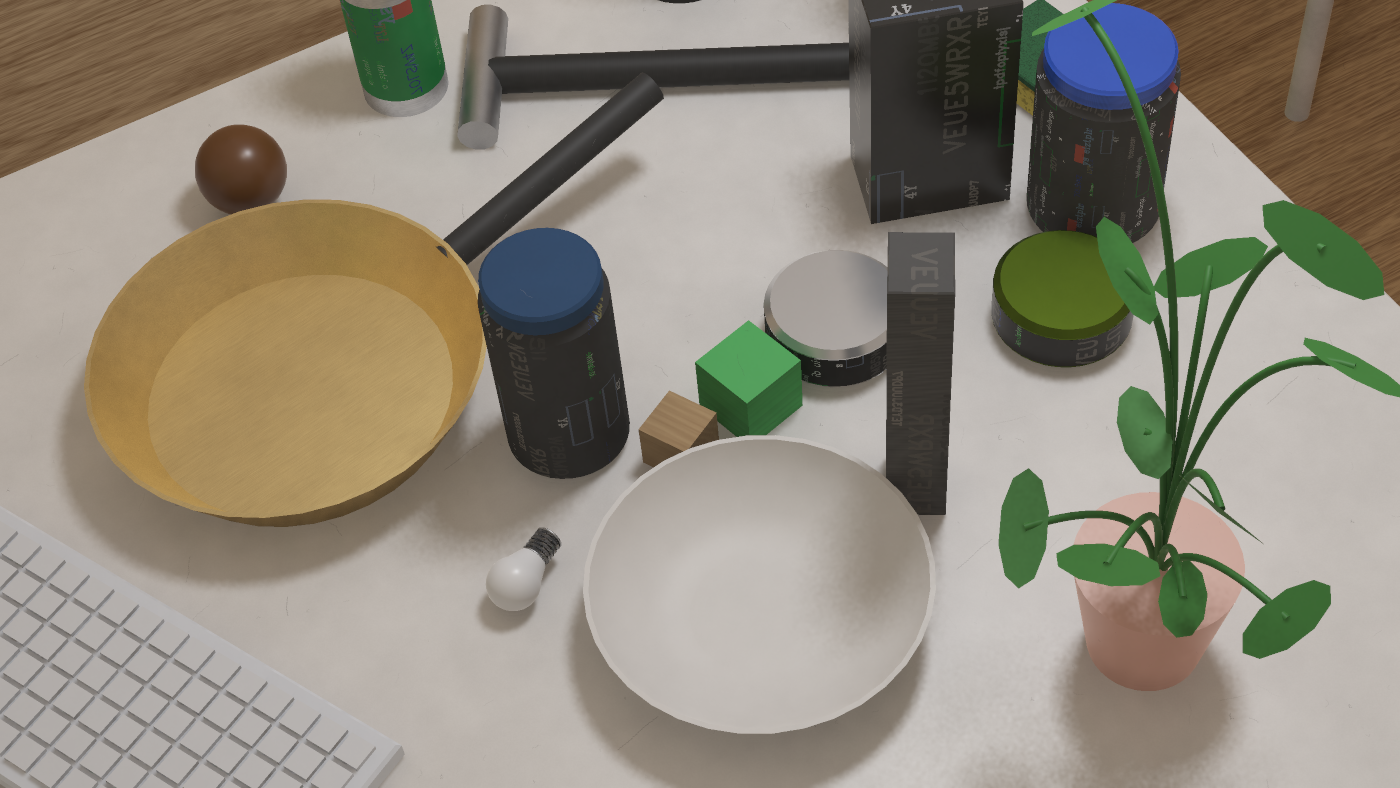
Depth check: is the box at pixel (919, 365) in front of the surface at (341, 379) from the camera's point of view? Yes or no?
yes
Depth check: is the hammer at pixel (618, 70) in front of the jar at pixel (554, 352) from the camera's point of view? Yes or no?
no
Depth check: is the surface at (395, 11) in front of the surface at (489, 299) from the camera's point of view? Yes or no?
no
